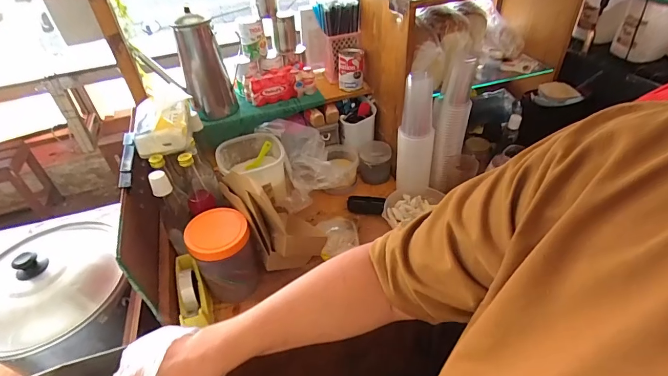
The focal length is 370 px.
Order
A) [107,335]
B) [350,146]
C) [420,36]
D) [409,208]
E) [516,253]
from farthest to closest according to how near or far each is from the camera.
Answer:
[350,146]
[409,208]
[420,36]
[107,335]
[516,253]

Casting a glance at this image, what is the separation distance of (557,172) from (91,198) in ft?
9.134

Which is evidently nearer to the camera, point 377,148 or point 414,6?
point 414,6

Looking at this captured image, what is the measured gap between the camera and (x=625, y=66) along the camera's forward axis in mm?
962

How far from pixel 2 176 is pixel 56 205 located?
41.7 centimetres

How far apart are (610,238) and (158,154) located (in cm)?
79.5

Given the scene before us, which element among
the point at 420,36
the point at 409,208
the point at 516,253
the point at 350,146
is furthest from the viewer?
the point at 350,146

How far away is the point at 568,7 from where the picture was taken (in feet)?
3.224

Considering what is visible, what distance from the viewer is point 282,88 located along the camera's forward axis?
104.3 cm

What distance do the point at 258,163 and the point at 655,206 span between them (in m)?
0.942

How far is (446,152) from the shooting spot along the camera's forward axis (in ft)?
3.217

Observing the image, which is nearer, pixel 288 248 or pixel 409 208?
pixel 288 248

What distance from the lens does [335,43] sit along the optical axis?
104.6cm

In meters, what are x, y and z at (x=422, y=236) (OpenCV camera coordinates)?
(0.089, 0.049, 0.375)

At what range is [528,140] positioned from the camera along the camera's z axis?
1027 mm

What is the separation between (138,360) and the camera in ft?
1.347

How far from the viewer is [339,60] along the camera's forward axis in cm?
104.8

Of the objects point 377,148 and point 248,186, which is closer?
point 248,186

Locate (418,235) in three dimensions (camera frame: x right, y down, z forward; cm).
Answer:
(8.6, 4.8, 38.1)

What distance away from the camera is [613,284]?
0.203m

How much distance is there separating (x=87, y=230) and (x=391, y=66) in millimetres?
826

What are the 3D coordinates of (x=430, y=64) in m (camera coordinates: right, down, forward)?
(0.223, -0.288, 0.868)

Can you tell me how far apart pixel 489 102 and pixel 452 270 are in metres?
0.813
